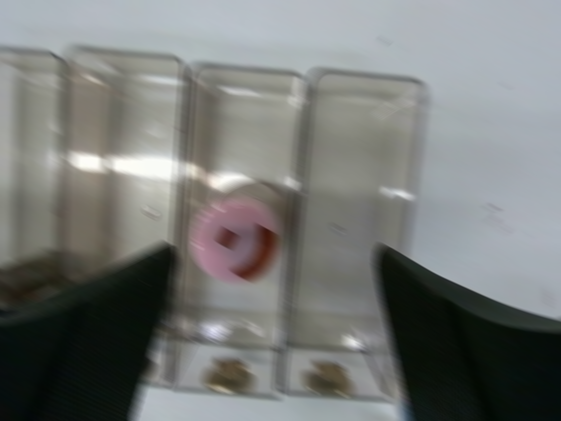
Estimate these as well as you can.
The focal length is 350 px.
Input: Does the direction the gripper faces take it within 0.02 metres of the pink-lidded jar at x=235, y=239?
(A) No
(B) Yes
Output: A
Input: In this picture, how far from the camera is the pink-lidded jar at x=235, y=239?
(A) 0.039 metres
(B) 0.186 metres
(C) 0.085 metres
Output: B
